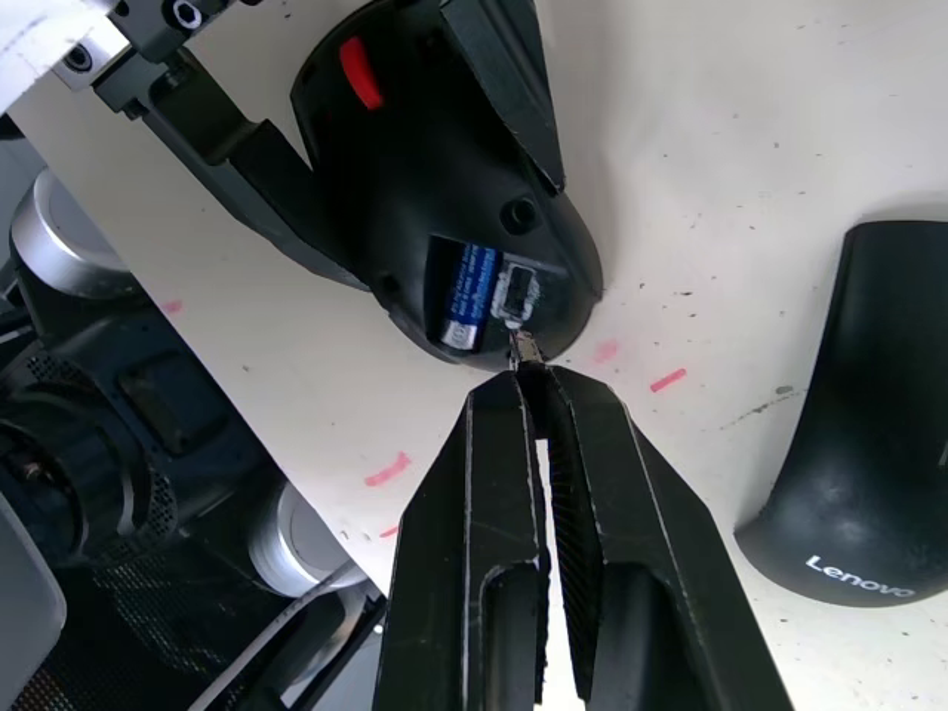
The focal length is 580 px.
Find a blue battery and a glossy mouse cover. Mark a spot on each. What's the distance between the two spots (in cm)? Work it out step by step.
Blue battery: pixel (465, 295), depth ≈ 15.3 cm
Glossy mouse cover: pixel (861, 431), depth ≈ 13.9 cm
Offset in the image plane ≈ 10.2 cm
Depth offset = 15.3 - 13.9 = 1.4 cm
Total distance = sqrt(offset in the image plane^2 + depth offset^2) = sqrt(10.2^2 + 1.4^2) = 10.3 cm
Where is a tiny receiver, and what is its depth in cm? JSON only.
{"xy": [523, 345], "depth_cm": 12.3}
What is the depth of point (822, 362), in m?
0.144
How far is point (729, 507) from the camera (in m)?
0.178
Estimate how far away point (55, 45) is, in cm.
8.8
